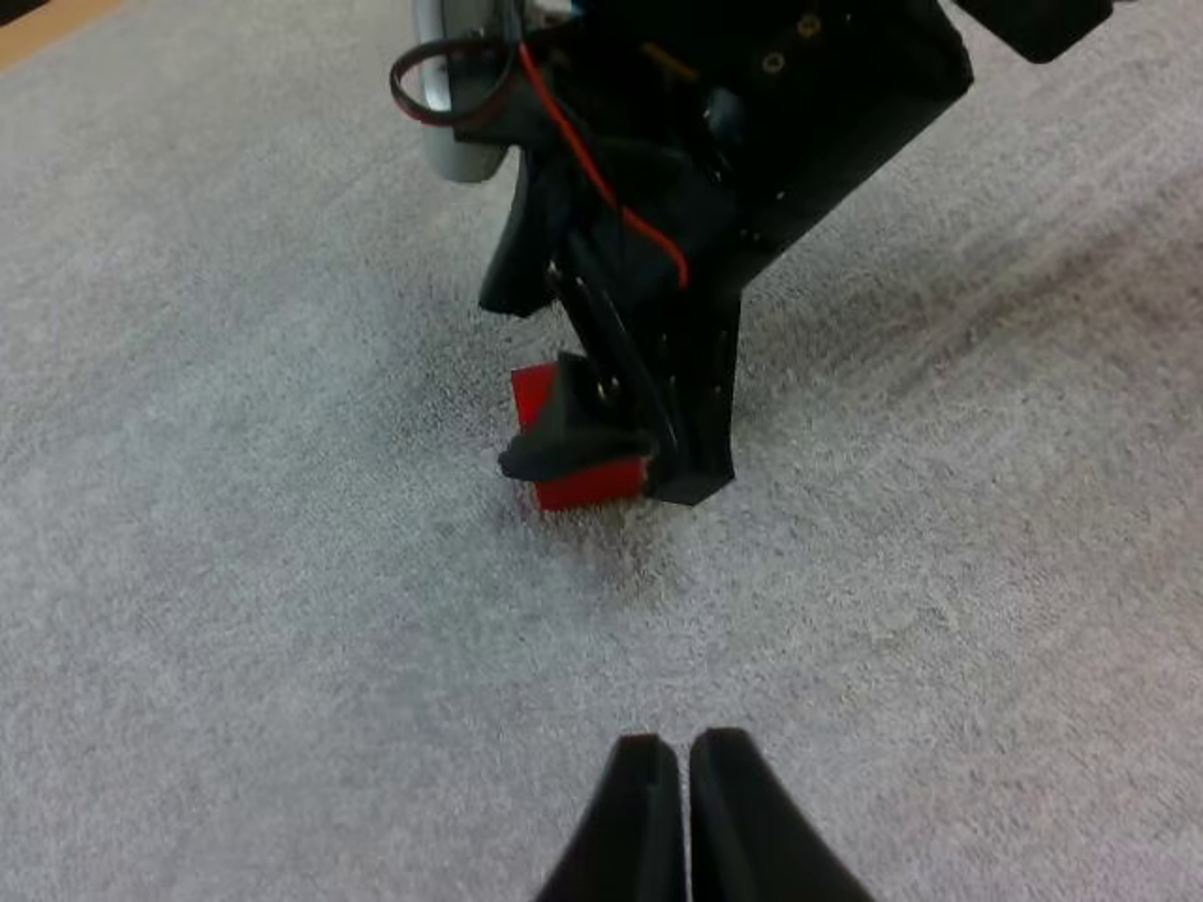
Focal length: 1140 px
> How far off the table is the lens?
36.2 cm
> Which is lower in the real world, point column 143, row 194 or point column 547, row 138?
point column 143, row 194
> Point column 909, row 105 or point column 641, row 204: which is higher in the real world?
point column 909, row 105
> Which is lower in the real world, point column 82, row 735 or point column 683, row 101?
point column 82, row 735
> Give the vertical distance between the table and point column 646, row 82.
16.7 cm
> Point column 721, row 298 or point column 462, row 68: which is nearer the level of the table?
point column 721, row 298
